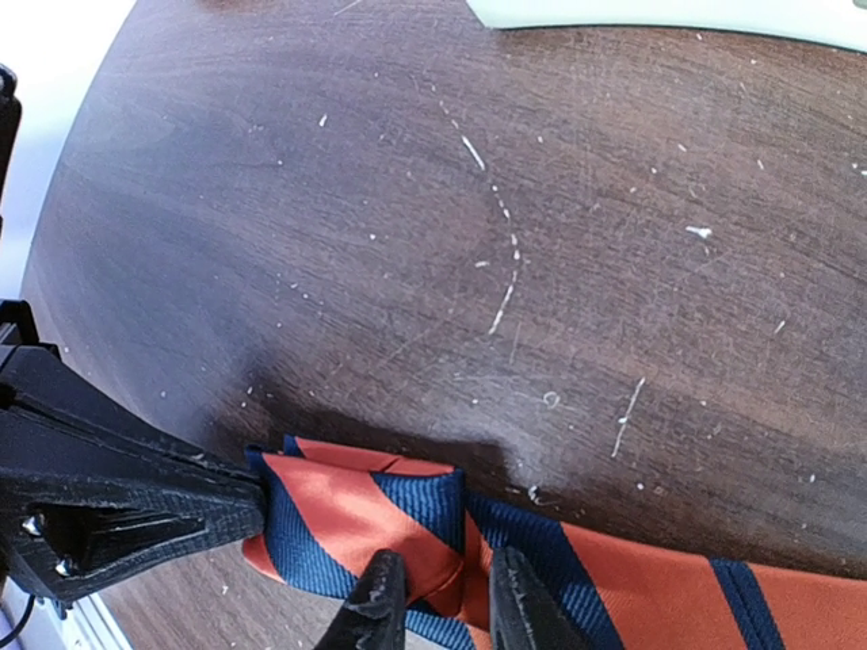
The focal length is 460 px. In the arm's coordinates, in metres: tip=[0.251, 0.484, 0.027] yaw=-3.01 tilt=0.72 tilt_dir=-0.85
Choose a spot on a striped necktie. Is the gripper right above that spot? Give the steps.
Striped necktie: pixel (342, 501)
Where the gripper would land: (447, 569)
Gap right in the image ≈ -0.022 m
Gap up in the image ≈ 0.016 m
Image right, in the arm's axes = (cos(yaw), sin(yaw)) = (cos(-3.01), sin(-3.01)) = (-0.991, -0.131)
Image up, in the arm's axes = (-sin(yaw), cos(yaw)) = (0.131, -0.991)
Move = gap right × image right + gap up × image up = -0.022 × (-0.991, -0.131) + 0.016 × (0.131, -0.991) = (0.024, -0.013) m
Target = tip + move = (0.251, 0.484) + (0.024, -0.013) = (0.275, 0.471) m
Length of the move = √(0.024² + (-0.013)²) = 0.027 m
Lined up (within 0.02 m)? 0.027 ≥ 0.02, so no
